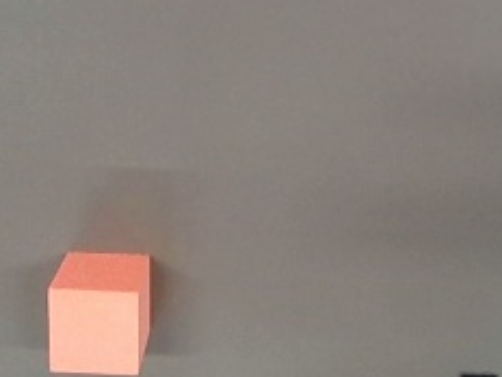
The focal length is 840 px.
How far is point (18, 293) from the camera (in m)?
0.620
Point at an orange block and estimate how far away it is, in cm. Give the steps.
Location: (102, 291)
Edge pixels: (99, 254), (99, 373)
Span in the image = 373 - 254 = 119 px
True span ~ 8.2 cm
Depth = focal length * true span / span in the image = 840 * 8.2 / 119 = 57.9 cm
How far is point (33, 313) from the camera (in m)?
0.624
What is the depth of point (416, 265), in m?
0.619
